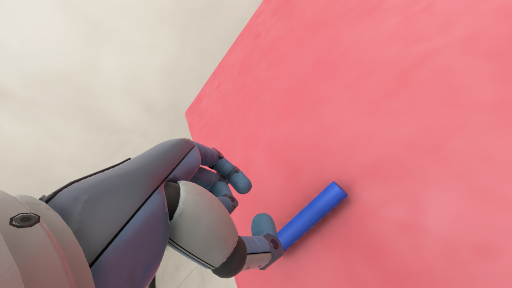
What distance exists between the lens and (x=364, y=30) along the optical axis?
21.1cm

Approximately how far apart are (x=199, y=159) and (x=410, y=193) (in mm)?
141

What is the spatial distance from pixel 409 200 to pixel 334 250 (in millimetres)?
64

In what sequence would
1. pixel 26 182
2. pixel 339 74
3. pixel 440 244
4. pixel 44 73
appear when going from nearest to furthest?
pixel 440 244, pixel 339 74, pixel 44 73, pixel 26 182

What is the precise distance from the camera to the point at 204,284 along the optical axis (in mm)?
1282

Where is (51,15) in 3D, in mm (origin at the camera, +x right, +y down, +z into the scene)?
(-875, -550, 819)

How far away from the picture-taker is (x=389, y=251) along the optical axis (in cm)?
12.6

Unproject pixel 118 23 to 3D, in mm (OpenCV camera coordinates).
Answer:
(-659, -577, 916)

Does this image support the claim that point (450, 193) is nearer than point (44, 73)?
Yes

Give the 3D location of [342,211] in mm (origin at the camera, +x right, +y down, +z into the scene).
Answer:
(70, 54, 154)

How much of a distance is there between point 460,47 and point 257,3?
1228 millimetres

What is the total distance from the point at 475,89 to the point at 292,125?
14.5cm

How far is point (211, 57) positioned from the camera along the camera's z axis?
1.163 metres

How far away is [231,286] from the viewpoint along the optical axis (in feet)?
3.711

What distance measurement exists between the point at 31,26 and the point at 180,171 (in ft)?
4.188

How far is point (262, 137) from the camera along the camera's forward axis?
25.7 cm

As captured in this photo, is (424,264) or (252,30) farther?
(252,30)

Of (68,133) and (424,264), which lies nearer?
(424,264)

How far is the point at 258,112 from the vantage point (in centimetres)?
28.5

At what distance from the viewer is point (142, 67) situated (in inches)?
41.26

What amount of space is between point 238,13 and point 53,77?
0.992 m

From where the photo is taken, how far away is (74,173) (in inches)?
47.10

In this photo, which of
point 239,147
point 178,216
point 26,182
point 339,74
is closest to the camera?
point 178,216
